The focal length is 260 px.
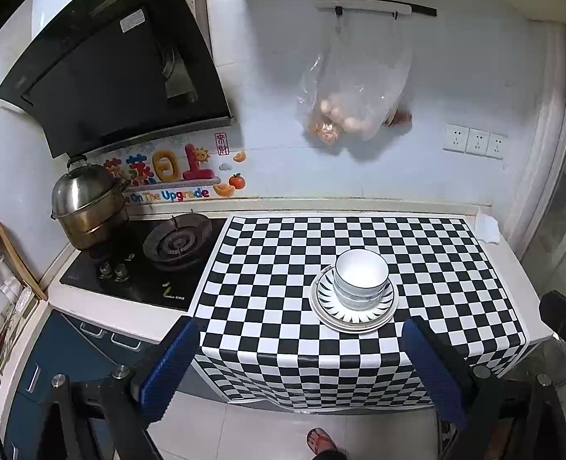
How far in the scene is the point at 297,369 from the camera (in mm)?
448

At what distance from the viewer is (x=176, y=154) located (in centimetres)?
79.4

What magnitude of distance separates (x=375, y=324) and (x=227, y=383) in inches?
15.98

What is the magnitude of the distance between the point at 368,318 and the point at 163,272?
0.543 meters

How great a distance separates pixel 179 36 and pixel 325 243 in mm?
652

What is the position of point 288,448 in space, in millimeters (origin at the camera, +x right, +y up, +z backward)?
(6, -910, -779)

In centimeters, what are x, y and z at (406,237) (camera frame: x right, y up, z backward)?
(35.9, -1.8, -68.6)

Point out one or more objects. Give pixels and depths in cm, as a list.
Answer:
- gas hob (164,248): 71.5 cm
- steel pot (85,211): 61.3 cm
- white tissue (488,232): 62.5 cm
- range hood (114,64): 42.5 cm
- checkered cloth (277,278): 61.2 cm

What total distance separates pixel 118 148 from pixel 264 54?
0.600 metres

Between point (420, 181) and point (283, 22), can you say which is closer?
point (283, 22)

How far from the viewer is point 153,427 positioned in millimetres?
844

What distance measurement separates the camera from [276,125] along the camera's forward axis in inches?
27.47

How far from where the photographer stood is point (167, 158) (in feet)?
2.644

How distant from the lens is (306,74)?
1.669 ft

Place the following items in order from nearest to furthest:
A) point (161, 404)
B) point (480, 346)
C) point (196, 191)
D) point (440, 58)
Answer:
point (161, 404) < point (480, 346) < point (440, 58) < point (196, 191)

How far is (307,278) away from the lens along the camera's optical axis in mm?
602

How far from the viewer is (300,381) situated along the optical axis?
47.7cm

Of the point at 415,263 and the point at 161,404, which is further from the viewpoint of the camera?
the point at 415,263
